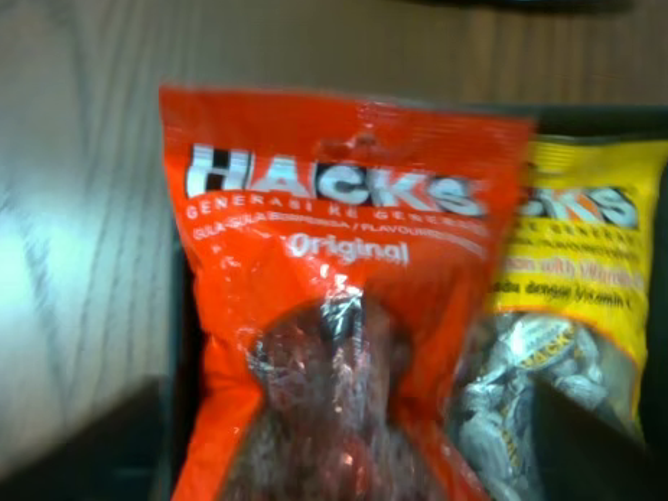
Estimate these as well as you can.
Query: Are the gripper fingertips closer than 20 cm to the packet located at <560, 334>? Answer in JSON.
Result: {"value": true}
